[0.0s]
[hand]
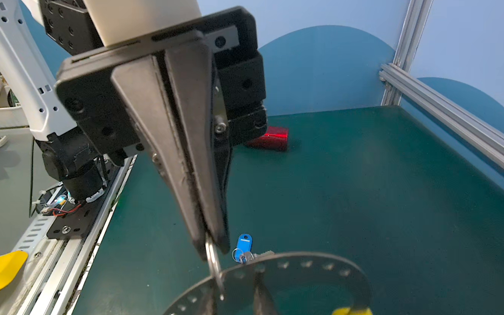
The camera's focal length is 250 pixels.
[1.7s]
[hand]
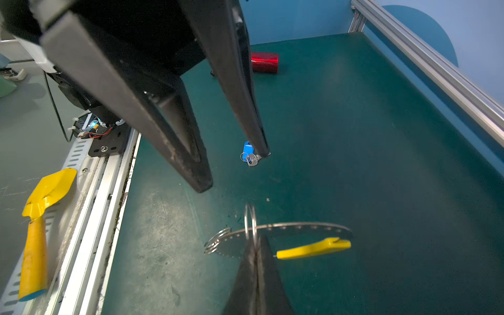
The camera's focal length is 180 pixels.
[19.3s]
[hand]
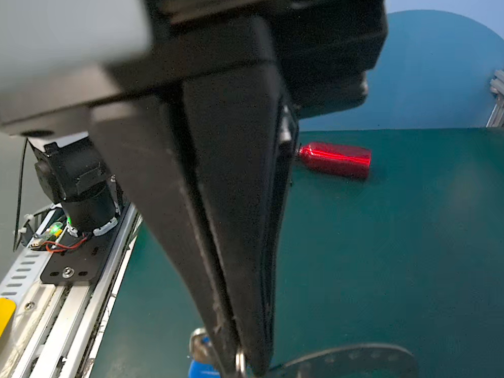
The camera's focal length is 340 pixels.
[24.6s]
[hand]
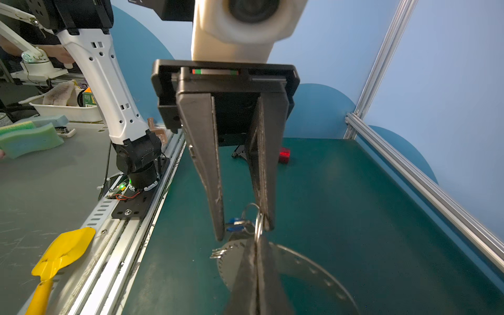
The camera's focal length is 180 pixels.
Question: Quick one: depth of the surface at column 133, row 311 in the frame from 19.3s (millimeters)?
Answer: 405 mm

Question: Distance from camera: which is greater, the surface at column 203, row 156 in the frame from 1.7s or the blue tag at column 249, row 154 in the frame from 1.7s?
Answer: The blue tag at column 249, row 154 in the frame from 1.7s

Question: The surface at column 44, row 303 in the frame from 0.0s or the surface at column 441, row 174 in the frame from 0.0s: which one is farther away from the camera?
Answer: The surface at column 441, row 174 in the frame from 0.0s

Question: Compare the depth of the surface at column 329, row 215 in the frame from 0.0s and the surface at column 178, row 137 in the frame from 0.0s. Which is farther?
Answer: The surface at column 329, row 215 in the frame from 0.0s

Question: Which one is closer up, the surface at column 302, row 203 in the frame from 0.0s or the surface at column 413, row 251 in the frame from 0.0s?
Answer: The surface at column 413, row 251 in the frame from 0.0s

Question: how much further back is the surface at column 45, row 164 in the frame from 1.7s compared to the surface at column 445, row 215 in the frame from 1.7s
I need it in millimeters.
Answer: 72 mm

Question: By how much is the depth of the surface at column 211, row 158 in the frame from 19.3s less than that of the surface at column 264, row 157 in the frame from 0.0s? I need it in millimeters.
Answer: 517 mm

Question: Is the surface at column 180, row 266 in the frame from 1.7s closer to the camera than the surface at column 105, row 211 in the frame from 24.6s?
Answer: Yes

